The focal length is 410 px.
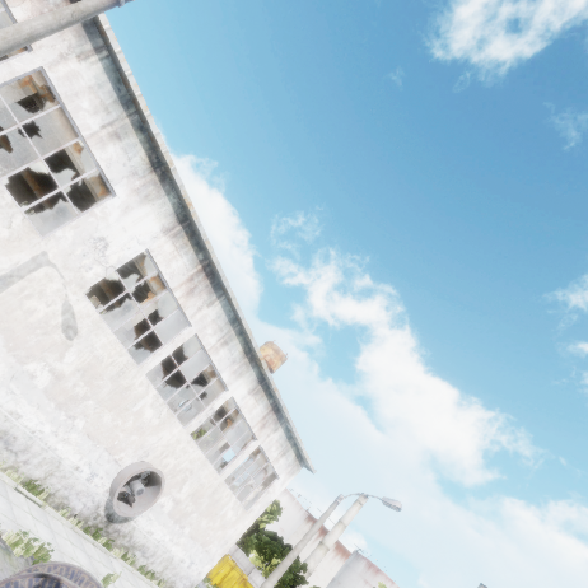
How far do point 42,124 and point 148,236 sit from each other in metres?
12.5

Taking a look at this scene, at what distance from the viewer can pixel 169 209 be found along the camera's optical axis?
14054 millimetres

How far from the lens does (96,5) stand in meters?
7.33

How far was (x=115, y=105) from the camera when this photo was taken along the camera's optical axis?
39.4 feet

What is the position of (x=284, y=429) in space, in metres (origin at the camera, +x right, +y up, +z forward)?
(-0.64, -7.53, 22.02)

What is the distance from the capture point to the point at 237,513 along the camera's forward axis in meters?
21.1

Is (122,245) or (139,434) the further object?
(139,434)

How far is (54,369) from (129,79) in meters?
9.20

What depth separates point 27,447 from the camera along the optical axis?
12420 mm

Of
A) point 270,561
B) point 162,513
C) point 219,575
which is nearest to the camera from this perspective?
point 162,513

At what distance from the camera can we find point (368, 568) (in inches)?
2491

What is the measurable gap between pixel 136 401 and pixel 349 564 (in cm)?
6691

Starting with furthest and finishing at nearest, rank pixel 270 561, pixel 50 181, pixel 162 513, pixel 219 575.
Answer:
pixel 270 561, pixel 219 575, pixel 50 181, pixel 162 513

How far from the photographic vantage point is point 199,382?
3219 cm

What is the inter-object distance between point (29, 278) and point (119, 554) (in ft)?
39.3

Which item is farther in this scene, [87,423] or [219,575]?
[219,575]

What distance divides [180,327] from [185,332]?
3.38 m

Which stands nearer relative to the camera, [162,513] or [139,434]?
[139,434]

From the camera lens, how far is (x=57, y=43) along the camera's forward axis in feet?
34.9

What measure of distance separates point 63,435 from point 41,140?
1760 centimetres

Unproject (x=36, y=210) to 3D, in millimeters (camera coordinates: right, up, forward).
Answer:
(-17684, 5637, 26535)

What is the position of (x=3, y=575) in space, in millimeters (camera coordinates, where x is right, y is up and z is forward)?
(-6280, -6082, 7760)

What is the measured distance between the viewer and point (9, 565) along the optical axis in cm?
827
